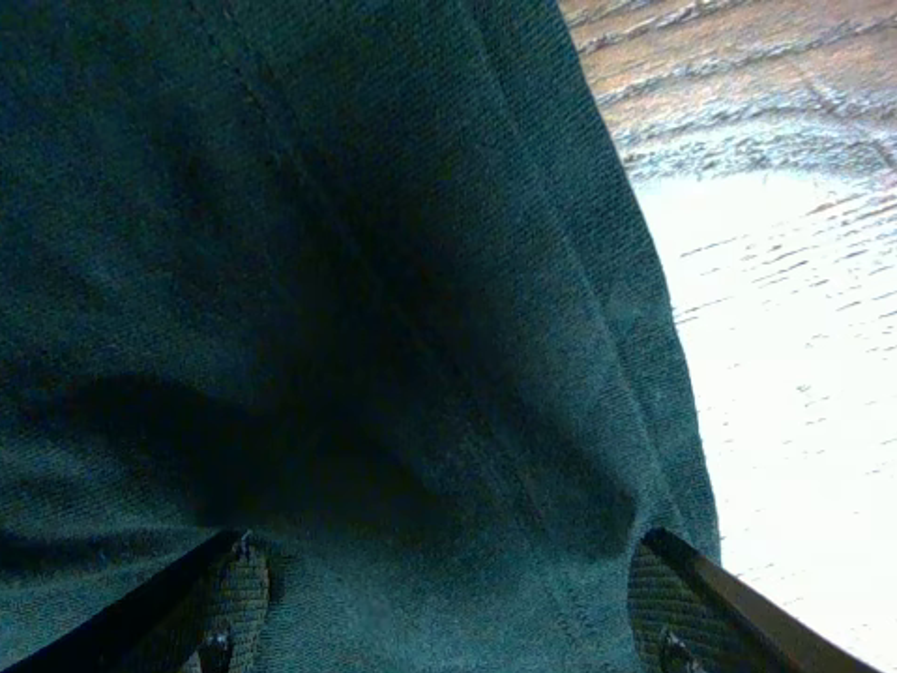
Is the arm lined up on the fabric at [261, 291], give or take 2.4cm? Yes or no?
No.
